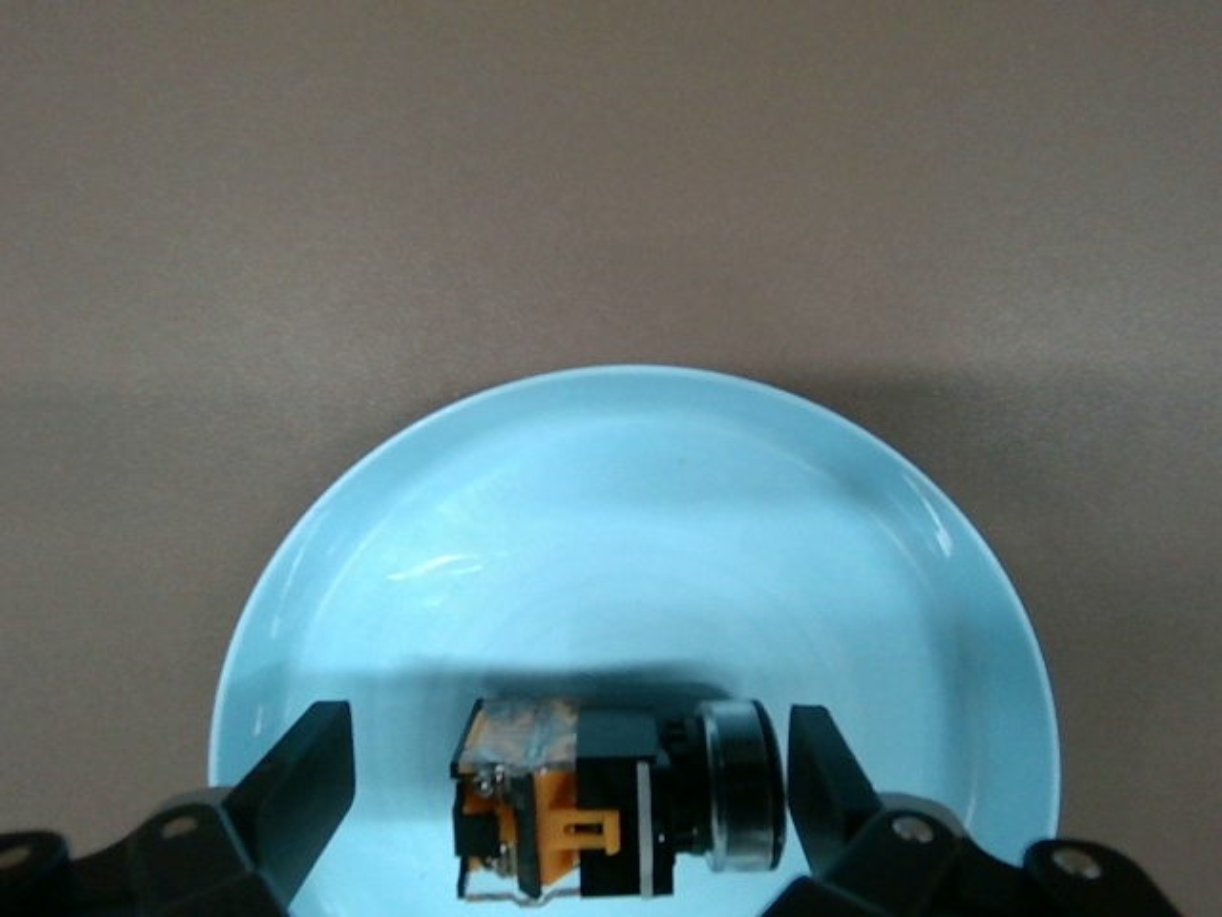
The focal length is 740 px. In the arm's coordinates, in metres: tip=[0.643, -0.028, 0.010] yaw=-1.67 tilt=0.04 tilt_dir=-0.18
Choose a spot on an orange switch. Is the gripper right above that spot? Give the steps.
Orange switch: at (611, 799)
Spot straight below the gripper: (570, 746)
Gap right in the picture ≈ 0.009 m
Gap up in the picture ≈ -0.002 m
Picture right, in the arm's axes = (cos(yaw), sin(yaw)) = (cos(-1.67), sin(-1.67)) = (-0.099, -0.995)
Picture up, in the arm's axes = (-sin(yaw), cos(yaw)) = (0.995, -0.099)
Move = gap right · picture right + gap up · picture up = 0.009 · (-0.099, -0.995) + (-0.002) · (0.995, -0.099) = (-0.003, -0.009) m
Target = tip + move = (0.643, -0.028) + (-0.003, -0.009) = (0.640, -0.037) m
Distance to move = √((-0.003)² + (-0.009)²) = 0.009 m
Lined up (within 0.02 m)? 0.009 < 0.02, so yes
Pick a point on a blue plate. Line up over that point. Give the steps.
Blue plate: at (631, 497)
Spot straight below the gripper: (570, 746)
Gap right in the picture ≈ 0.015 m
Gap up in the picture ≈ 0.054 m
Picture right, in the arm's axes = (cos(yaw), sin(yaw)) = (cos(-1.67), sin(-1.67)) = (-0.099, -0.995)
Picture up, in the arm's axes = (-sin(yaw), cos(yaw)) = (0.995, -0.099)
Move = gap right · picture right + gap up · picture up = 0.015 · (-0.099, -0.995) + 0.054 · (0.995, -0.099) = (0.052, -0.020) m
Target = tip + move = (0.643, -0.028) + (0.052, -0.020) = (0.695, -0.048) m
Distance to move = √(0.052² + (-0.020)²) = 0.056 m
Lined up already (within 0.02 m)? 0.056 ≥ 0.02, so no
